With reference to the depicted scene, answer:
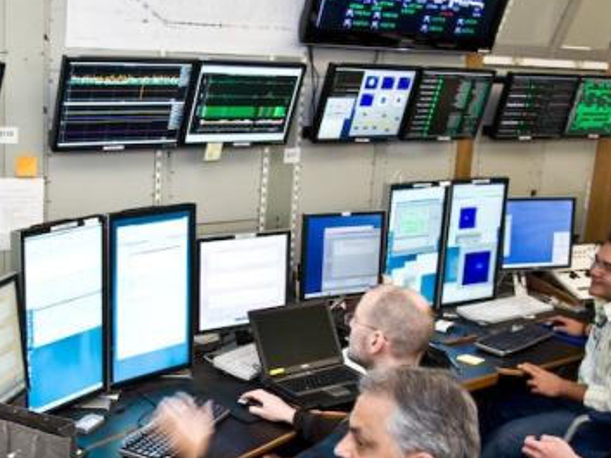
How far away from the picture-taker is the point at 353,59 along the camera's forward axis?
4.35m

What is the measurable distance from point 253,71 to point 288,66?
169 mm

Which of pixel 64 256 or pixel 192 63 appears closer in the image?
pixel 64 256

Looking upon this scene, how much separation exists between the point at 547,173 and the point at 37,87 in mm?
3085

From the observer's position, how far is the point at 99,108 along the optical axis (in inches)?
130

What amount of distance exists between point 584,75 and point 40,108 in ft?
9.94

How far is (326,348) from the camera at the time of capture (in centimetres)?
318

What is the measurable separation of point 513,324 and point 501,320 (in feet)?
0.18

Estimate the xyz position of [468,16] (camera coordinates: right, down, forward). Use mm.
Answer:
(720, -942, 4410)

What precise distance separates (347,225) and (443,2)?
118 centimetres

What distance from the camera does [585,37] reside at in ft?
17.3

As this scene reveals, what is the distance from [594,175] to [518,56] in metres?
0.99

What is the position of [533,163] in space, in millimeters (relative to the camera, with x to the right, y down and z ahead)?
(1228, -347, 5290)

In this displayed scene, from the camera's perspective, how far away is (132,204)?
3632mm

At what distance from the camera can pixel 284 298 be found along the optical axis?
3.51 meters

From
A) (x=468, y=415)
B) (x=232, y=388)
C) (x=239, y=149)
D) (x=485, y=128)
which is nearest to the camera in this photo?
(x=468, y=415)

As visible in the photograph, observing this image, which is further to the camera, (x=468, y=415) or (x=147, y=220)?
(x=147, y=220)

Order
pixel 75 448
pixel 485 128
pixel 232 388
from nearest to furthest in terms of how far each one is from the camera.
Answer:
pixel 75 448 < pixel 232 388 < pixel 485 128

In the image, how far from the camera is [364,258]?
12.6 ft

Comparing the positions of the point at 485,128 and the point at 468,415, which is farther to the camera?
the point at 485,128

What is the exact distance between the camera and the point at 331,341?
126 inches

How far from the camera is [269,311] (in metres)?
3.09

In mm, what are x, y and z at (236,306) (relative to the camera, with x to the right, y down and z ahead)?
(-244, 275, 3332)
